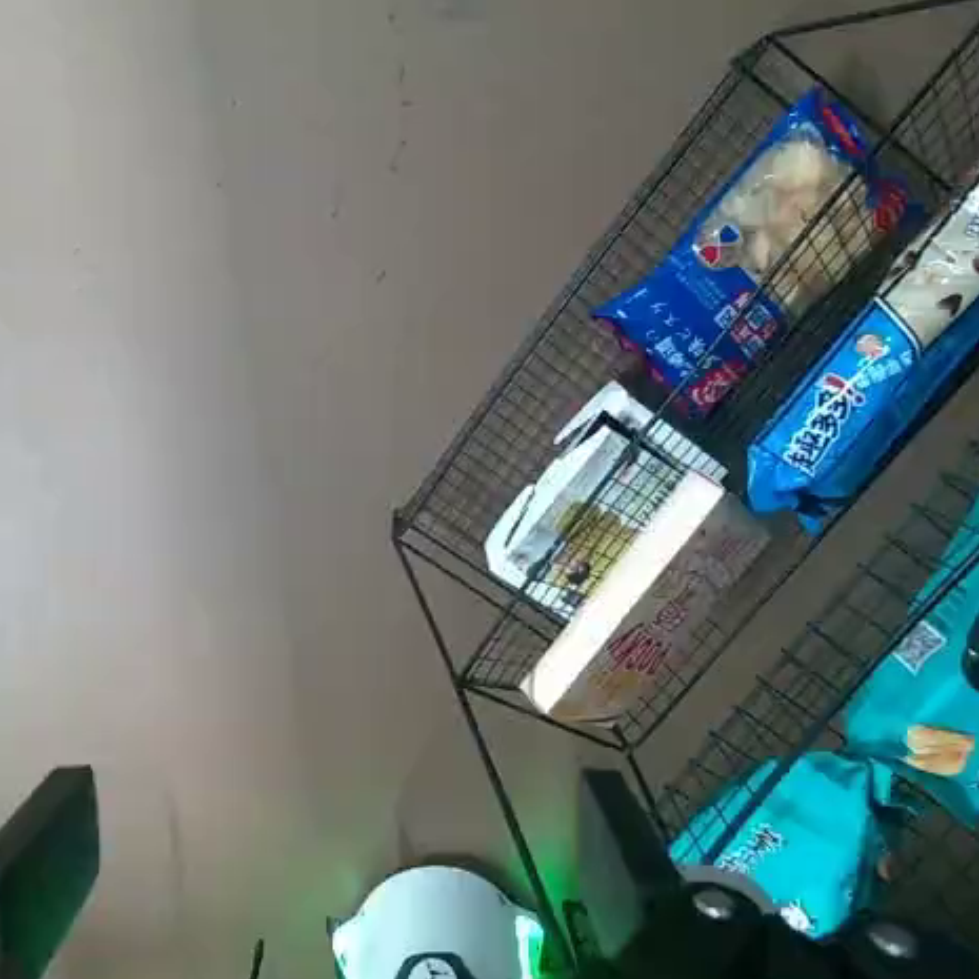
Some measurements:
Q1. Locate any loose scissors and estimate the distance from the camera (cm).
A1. No loose scissors in this image.

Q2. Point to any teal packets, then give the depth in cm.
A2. 973,678, 24 centimetres

